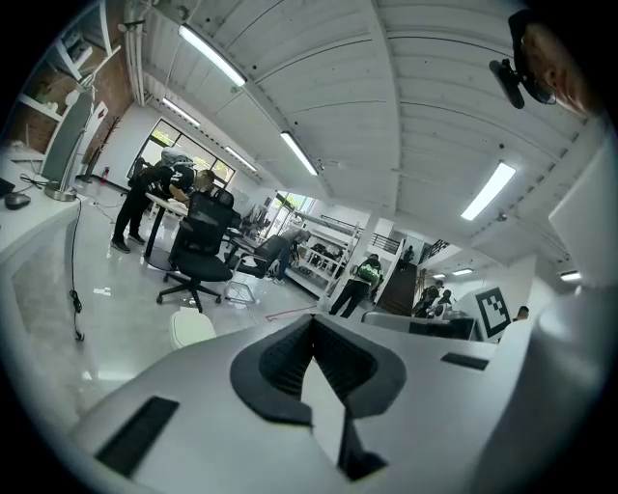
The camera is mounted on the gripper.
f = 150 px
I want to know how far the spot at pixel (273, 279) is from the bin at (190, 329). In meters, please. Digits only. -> 2.687
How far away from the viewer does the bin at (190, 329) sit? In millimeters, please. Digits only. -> 521
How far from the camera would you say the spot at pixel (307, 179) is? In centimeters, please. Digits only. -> 414.1
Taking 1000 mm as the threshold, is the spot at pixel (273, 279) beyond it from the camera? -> yes
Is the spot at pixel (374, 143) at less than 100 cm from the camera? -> no
